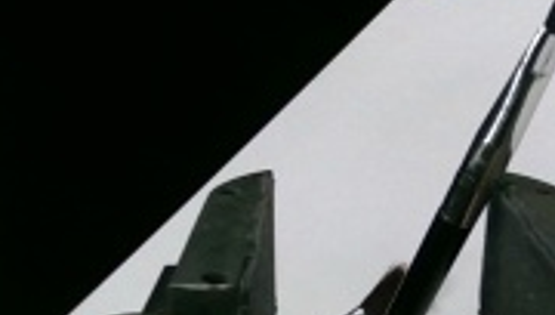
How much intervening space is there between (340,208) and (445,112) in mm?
93

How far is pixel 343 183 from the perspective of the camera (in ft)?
1.405

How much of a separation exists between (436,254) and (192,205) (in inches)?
17.49

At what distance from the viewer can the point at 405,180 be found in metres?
0.393

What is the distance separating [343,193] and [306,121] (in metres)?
0.121

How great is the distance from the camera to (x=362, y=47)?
583mm

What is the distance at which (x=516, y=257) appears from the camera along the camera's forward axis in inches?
3.39

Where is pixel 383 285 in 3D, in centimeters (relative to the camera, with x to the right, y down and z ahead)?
(5.1, 6.1, 31.5)

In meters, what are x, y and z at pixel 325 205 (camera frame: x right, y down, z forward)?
(0.031, 0.030, 0.421)

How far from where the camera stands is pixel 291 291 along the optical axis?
0.371 m

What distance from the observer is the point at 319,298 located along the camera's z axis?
0.354 metres

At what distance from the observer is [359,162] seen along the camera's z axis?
0.439 metres

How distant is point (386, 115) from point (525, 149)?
12.9 cm

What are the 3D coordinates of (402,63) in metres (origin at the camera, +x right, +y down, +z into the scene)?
(0.097, -0.072, 0.514)

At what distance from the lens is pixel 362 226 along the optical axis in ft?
1.253

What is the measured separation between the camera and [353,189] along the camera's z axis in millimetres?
416
